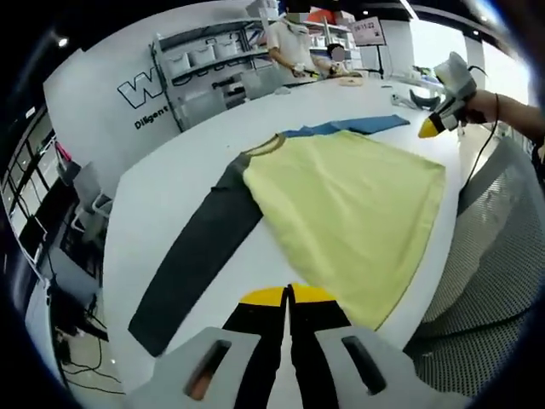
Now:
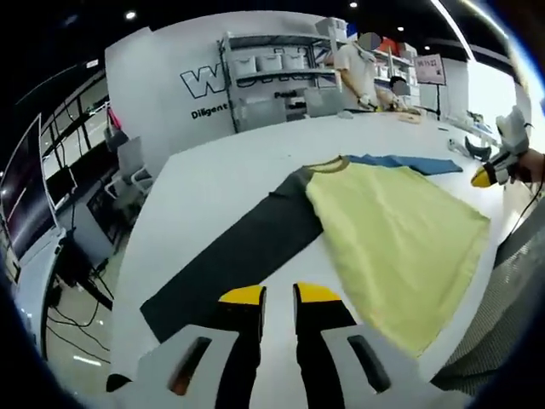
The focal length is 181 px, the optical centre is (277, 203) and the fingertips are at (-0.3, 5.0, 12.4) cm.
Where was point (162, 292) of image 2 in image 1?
[141, 308]
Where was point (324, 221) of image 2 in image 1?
[262, 204]
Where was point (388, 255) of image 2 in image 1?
[332, 225]
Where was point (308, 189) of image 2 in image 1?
[245, 176]
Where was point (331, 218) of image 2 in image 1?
[268, 200]
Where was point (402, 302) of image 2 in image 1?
[354, 270]
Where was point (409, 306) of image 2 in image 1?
[362, 274]
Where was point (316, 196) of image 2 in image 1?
[252, 181]
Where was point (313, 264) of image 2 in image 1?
[261, 249]
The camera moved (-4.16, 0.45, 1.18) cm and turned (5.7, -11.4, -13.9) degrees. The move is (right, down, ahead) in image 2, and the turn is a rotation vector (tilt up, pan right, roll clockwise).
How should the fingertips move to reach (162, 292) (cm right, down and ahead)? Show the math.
In image 1: (141, 308)
Lens distortion: too large to triangulate
Depth ≈ 20.4 cm
Right of the camera ≈ -16.8 cm
Down from the camera ≈ 13.0 cm
Offset = (right, down, depth) - fingertips = (-16.8, 13.0, 20.4) - (-0.3, 5.0, 12.4) = (-16.5, 8.0, 8.0) cm
Is that point where the fingertips would close? no
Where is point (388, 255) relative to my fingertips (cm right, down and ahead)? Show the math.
In image 1: (332, 225)
Lens distortion: too large to triangulate
Depth ≈ 20.3 cm
Right of the camera ≈ 15.0 cm
Down from the camera ≈ 6.9 cm
Offset = (right, down, depth) - fingertips = (15.0, 6.9, 20.3) - (-0.3, 5.0, 12.4) = (15.3, 1.9, 7.9) cm
Is that point where the fingertips would close? no
